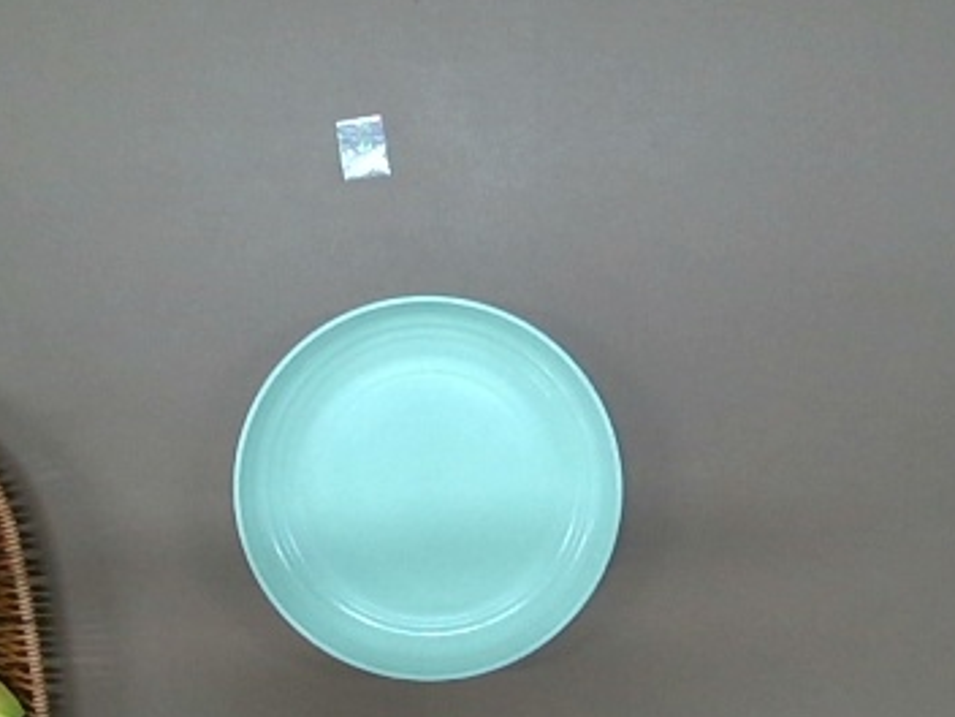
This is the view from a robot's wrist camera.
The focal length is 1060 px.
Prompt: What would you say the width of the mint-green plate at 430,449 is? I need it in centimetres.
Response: Approximately 19.5 centimetres

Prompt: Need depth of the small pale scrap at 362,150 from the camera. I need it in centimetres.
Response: Approximately 53.3 centimetres

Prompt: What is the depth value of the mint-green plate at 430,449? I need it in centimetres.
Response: Approximately 54.9 centimetres

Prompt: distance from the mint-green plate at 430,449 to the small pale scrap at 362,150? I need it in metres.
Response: Approximately 0.156 metres

